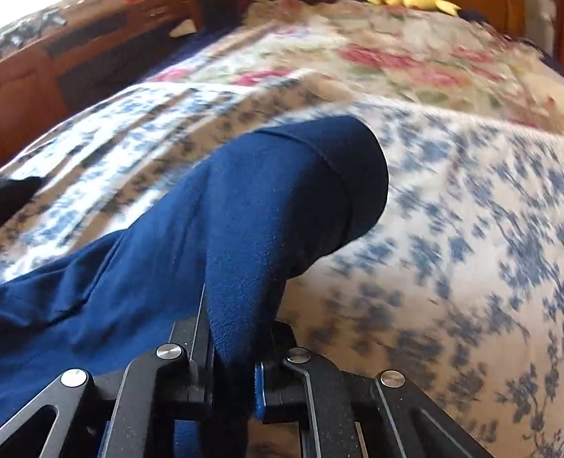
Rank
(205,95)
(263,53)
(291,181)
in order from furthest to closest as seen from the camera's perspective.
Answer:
(263,53) → (205,95) → (291,181)

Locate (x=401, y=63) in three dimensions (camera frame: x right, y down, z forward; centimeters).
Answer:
(33.4, -42.5, 69.4)

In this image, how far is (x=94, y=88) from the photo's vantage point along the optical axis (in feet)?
3.449

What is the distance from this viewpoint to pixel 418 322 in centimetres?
23.6

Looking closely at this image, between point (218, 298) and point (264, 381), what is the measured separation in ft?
0.097

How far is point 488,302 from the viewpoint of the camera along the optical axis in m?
0.236

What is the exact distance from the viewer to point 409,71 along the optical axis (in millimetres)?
641

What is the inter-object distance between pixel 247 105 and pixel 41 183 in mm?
374

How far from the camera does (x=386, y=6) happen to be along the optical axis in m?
1.048

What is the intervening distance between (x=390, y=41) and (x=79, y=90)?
4.029ft

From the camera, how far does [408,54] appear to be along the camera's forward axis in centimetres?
75.9

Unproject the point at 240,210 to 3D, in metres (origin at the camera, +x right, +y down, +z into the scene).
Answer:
(-0.014, -0.006, 0.106)

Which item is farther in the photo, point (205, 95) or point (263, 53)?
point (263, 53)

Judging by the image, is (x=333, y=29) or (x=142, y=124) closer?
(x=142, y=124)

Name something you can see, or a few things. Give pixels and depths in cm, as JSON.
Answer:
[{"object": "bed", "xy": [489, 231], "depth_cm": 29.1}]

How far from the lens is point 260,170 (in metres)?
0.116

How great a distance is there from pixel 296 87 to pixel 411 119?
0.205 meters

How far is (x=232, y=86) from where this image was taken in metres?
0.601
